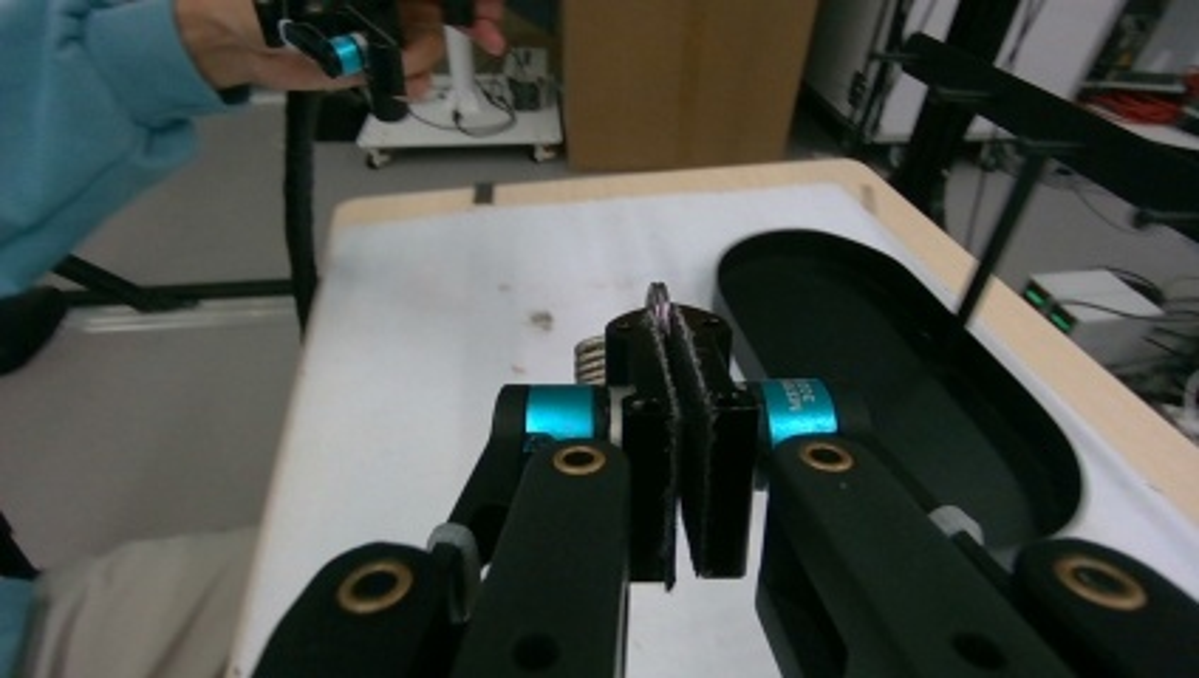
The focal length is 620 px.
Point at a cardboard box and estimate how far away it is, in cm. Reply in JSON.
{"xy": [680, 66], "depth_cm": 180.4}
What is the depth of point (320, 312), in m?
0.479
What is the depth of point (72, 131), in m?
0.335
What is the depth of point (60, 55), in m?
0.321
